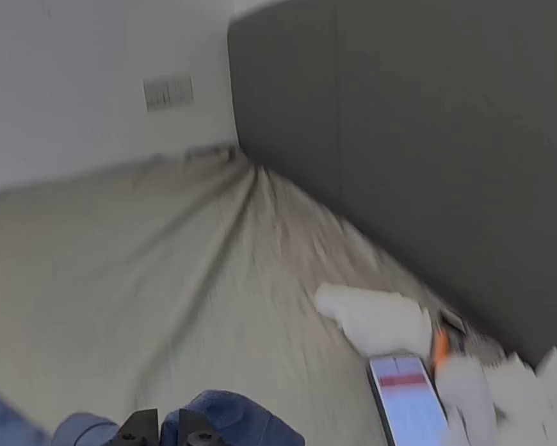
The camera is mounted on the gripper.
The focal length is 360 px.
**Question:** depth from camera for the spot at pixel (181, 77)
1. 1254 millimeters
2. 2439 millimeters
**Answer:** 1

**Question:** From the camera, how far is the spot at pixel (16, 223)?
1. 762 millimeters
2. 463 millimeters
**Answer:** 1

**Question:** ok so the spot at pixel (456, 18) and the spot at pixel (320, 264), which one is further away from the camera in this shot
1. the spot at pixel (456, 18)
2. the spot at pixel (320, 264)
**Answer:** 2

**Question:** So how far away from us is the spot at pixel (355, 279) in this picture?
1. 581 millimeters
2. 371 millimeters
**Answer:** 1

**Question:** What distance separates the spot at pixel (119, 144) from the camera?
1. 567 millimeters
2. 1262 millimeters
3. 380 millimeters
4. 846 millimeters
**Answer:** 2

